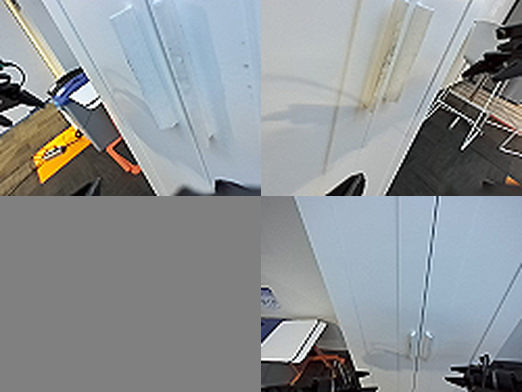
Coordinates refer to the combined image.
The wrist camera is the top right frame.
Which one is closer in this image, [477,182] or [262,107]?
[262,107]

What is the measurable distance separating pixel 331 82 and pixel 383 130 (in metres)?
0.286

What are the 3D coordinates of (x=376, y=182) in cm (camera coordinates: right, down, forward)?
(-6.2, 35.9, 78.4)

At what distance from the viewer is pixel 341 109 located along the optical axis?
1.114 ft

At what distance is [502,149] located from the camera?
6.692 feet

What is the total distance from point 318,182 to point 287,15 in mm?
355

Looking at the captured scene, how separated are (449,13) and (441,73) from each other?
229mm

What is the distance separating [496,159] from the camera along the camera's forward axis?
6.079 ft

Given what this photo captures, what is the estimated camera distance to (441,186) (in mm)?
1401

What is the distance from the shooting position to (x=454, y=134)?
2016mm

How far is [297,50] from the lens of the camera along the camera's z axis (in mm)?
221

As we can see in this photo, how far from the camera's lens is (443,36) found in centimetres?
51.8

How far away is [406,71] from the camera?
0.392 metres

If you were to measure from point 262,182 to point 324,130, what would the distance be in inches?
4.72

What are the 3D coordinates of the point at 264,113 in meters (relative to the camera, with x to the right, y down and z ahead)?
(-0.157, 0.019, 0.226)

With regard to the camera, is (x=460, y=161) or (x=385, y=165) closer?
(x=385, y=165)

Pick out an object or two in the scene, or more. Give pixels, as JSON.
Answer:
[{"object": "white wire-legged chair", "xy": [479, 36]}]

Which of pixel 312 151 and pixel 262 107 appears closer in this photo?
pixel 262 107
